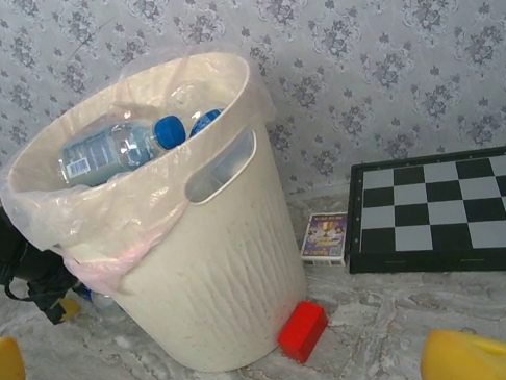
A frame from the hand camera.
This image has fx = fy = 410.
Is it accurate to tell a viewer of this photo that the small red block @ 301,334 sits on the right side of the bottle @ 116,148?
Yes.
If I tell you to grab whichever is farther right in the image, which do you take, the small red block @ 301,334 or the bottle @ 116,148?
The small red block.
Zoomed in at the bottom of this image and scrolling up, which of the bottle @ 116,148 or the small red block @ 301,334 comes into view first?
The small red block.
